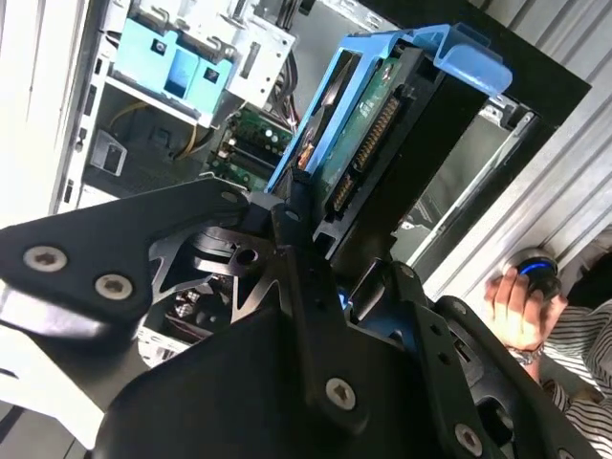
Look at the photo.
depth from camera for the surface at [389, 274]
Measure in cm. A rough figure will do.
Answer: Its depth is about 12 centimeters.
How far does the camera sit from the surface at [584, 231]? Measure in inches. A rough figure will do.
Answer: It's about 21 inches away.
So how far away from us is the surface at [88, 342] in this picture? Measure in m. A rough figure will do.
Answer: I'd estimate 0.06 meters.
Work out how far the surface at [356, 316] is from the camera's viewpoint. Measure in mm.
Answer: About 124 millimeters.
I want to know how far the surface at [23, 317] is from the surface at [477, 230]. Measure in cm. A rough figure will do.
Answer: 57 centimeters or so.
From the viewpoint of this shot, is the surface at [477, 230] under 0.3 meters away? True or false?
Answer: false
